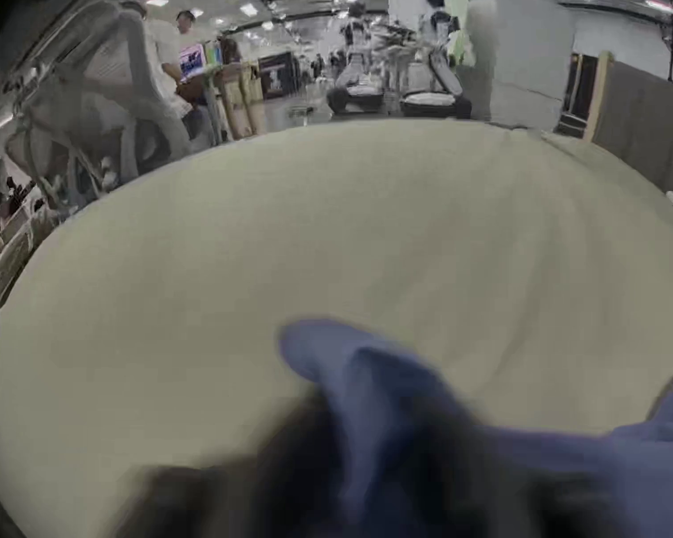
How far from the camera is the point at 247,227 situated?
22.1 centimetres

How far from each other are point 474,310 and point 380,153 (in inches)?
10.42

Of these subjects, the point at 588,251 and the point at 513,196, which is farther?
the point at 513,196

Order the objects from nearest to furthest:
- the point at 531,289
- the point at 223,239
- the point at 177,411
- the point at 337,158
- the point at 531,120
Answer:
the point at 177,411
the point at 531,289
the point at 223,239
the point at 337,158
the point at 531,120

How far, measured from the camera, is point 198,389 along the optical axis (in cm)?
11.7

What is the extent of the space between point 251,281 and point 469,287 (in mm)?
144

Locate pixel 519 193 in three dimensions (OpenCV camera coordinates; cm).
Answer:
(19.9, -8.9, 22.2)

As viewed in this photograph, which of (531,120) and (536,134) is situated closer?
(536,134)

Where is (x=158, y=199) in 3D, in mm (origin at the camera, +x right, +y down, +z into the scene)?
(-287, -113, 336)

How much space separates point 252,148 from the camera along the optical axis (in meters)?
0.43

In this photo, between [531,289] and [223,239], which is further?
[223,239]

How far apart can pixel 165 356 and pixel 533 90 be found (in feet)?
11.05

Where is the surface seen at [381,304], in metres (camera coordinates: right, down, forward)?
(0.026, 0.020, 0.142)

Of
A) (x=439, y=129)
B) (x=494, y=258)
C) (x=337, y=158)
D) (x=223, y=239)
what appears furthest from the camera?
(x=439, y=129)

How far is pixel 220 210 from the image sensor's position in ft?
0.84

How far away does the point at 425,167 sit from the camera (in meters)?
0.28

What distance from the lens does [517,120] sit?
6.567 feet

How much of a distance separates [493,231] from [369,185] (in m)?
0.13

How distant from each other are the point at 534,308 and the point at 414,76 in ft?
11.69

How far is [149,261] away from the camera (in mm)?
212

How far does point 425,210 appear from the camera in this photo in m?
0.21

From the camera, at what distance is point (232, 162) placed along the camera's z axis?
38.2 cm

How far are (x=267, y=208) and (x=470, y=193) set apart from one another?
0.665 ft
